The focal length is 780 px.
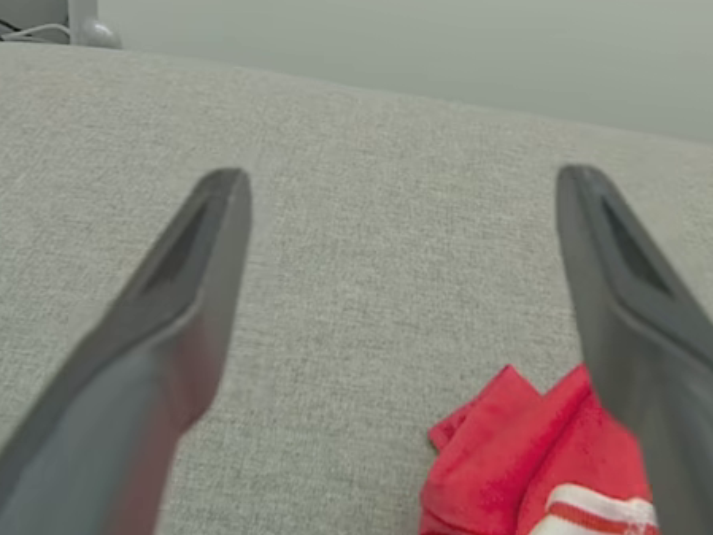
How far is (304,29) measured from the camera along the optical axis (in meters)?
0.69

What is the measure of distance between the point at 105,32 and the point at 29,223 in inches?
18.04

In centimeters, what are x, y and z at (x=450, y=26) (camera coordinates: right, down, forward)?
(8.4, -21.5, 66.7)

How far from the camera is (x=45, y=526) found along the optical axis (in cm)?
6.5

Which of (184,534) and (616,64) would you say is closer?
(184,534)

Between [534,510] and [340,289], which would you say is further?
[340,289]

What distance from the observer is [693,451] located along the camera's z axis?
0.07 metres

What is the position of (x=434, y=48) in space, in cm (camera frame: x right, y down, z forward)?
(7.1, -19.9, 68.4)

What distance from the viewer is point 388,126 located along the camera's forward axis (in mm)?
425

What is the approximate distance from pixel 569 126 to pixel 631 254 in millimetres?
394

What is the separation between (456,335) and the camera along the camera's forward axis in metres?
0.31

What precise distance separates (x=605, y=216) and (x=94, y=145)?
330 millimetres

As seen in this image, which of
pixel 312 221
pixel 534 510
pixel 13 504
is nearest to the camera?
pixel 13 504

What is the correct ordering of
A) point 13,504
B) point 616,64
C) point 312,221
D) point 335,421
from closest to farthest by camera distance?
point 13,504
point 335,421
point 312,221
point 616,64

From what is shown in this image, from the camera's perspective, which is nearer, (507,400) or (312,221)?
(507,400)

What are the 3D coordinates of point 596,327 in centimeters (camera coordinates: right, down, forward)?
(2.6, 0.6, 8.7)

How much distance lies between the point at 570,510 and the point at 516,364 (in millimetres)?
111

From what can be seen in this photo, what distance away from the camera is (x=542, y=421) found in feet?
0.77

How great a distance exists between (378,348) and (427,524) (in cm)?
8.1

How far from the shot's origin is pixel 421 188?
1.232 ft

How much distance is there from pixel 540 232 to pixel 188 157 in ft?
0.56

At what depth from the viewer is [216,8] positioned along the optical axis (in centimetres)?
69.1

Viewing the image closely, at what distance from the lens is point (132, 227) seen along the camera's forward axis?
1.089 feet
